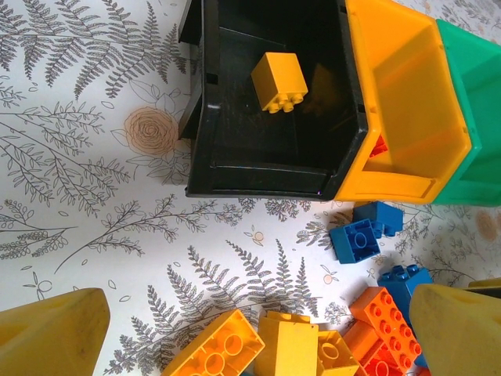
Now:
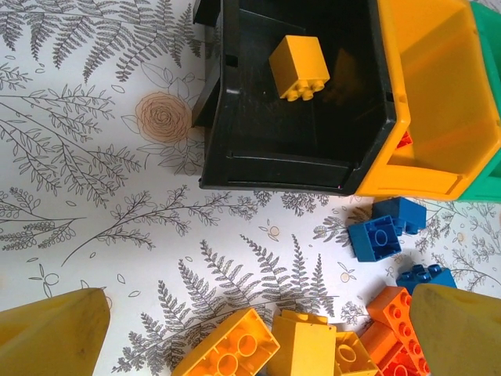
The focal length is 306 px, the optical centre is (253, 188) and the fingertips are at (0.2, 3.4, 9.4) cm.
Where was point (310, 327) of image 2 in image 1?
[293, 326]
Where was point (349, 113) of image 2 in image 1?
[326, 124]
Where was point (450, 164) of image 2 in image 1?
[425, 169]
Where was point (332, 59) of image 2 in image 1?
[310, 73]
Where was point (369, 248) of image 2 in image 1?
[349, 250]
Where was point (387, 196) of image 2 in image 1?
[366, 200]
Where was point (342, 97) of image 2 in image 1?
[320, 108]
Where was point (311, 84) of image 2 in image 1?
[291, 97]
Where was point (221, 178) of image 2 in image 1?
[205, 186]
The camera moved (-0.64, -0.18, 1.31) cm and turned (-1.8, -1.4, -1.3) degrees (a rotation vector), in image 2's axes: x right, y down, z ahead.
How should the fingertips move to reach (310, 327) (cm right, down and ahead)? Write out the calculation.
Match in image 1: (293, 326)
Lens distortion: small
With the camera's turn undone = (293, 326) rotated by (1.8, 1.4, 1.3) degrees = (297, 316)
Parallax in x = 297 − 310 = -13 px
Pixels from centre = 297 − 253 = 44 px
Depth = (focal length × move right − pixels from centre × move ahead) ÷ parallax = (306 × (-0.64) − 44 × 1.31) ÷ (-13) = (-195.84 − 57.64) ÷ (-13) = -253.48 ÷ (-13) = 19.5 cm
Right of the camera = (x − centre x) × depth ÷ focal length = (310 − 253) × 19.5 ÷ 306 = 3.6 cm
Down from the camera = (y − centre y) × depth ÷ focal length = (327 − 188) × 19.5 ÷ 306 = 8.9 cm
From the fingertips = (right, down, depth) − fingertips = (3.6, 8.9, 19.5) − (0.2, 3.4, 9.4) = (3.4, 5.5, 10.1) cm
Would the fingertips close on that exact spot? no
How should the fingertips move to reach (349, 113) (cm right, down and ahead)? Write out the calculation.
Match in image 1: (326, 124)
Lens distortion: small
With the camera's turn undone = (326, 124) rotated by (1.8, 1.4, 1.3) degrees = (336, 115)
Parallax in x = 336 − 349 = -13 px
Pixels from centre = 336 − 253 = 83 px
Depth = (focal length × move right − pixels from centre × move ahead) ÷ parallax = (306 × (-0.64) − 83 × 1.31) ÷ (-13) = (-195.84 − 108.73) ÷ (-13) = -304.57 ÷ (-13) = 23.4 cm
Right of the camera = (x − centre x) × depth ÷ focal length = (349 − 253) × 23.4 ÷ 306 = 7.3 cm
Down from the camera = (y − centre y) × depth ÷ focal length = (113 − 188) × 23.4 ÷ 306 = -5.7 cm
From the fingertips = (right, down, depth) − fingertips = (7.3, -5.7, 23.4) − (0.2, 3.4, 9.4) = (7.1, -9.1, 14.0) cm
Would the fingertips close on that exact spot? no
